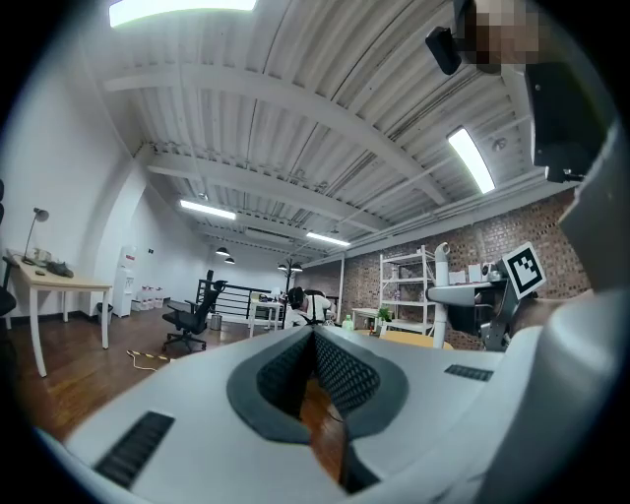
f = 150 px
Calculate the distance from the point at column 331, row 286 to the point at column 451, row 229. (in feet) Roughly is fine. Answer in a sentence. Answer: It comes to 21ft.
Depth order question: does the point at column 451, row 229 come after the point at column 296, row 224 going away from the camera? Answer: No
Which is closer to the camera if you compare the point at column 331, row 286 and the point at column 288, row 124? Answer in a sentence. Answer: That would be the point at column 288, row 124.
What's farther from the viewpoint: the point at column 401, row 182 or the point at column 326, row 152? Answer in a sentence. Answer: The point at column 401, row 182 is deeper.
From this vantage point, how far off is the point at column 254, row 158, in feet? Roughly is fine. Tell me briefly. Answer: Approximately 10ft.
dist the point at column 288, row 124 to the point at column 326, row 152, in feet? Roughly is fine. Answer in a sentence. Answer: That's roughly 3ft.
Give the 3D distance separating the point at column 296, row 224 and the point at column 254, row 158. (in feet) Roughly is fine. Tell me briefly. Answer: approx 13ft
